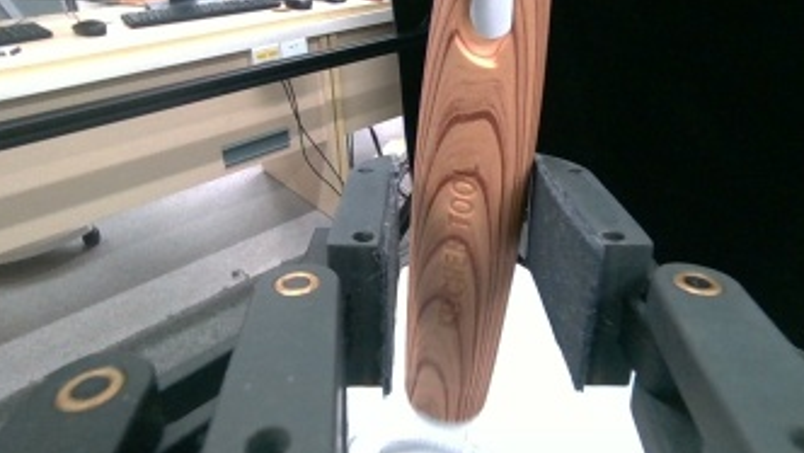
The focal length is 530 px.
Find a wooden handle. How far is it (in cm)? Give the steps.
Position in the image: (475, 158)
Edges: (417, 142), (533, 154)
Span in the image = √((533 − 417)² + (154 − 142)²) = 117 px
Real span ≈ 2.2 cm
Distance from the camera = focal length × real span ÷ span in the image = 530 × 2.2 ÷ 117 = 10.0 cm
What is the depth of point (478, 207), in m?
0.097
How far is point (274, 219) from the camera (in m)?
1.824
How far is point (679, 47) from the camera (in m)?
1.058
